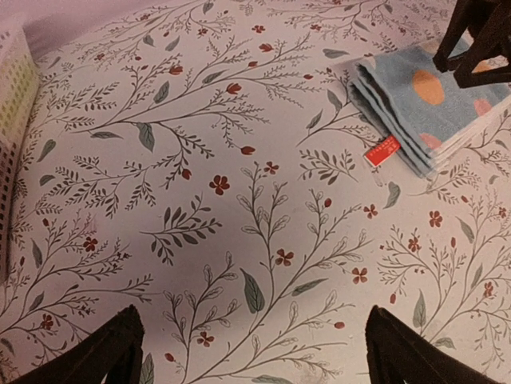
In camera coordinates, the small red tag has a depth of 233 mm.
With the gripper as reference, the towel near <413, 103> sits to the right.
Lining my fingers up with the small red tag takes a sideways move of 127 mm right.
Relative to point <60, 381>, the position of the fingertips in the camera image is higher.
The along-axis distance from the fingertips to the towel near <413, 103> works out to 192 mm.
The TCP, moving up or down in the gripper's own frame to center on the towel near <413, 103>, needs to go 63 mm up.
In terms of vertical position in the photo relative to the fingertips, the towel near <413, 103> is further up.
